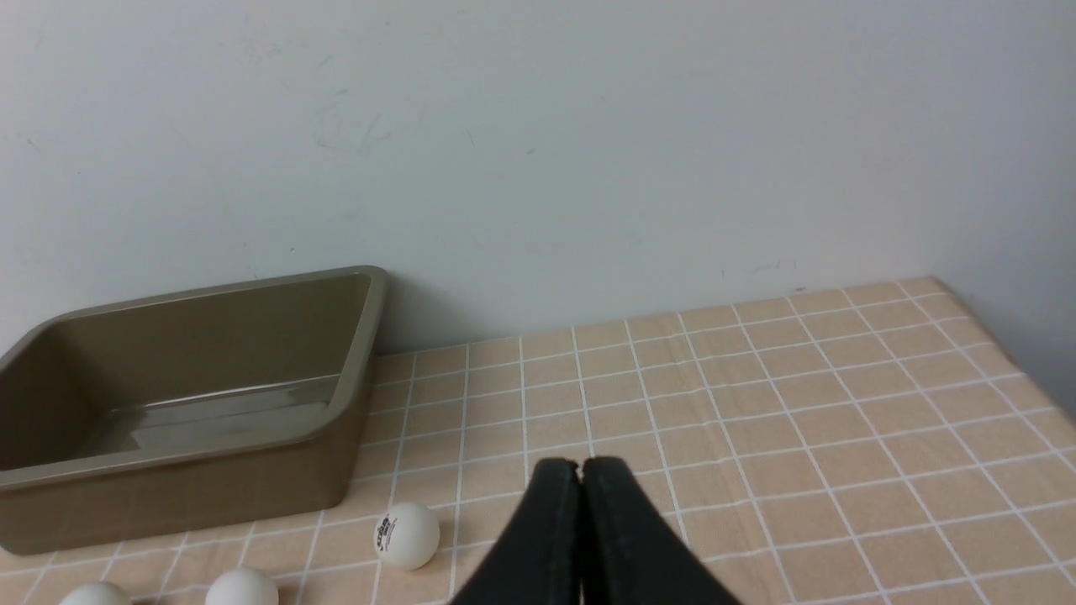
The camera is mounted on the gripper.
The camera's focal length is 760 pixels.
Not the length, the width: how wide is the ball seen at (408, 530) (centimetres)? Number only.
3.9
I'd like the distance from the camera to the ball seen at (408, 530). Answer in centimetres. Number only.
45.9
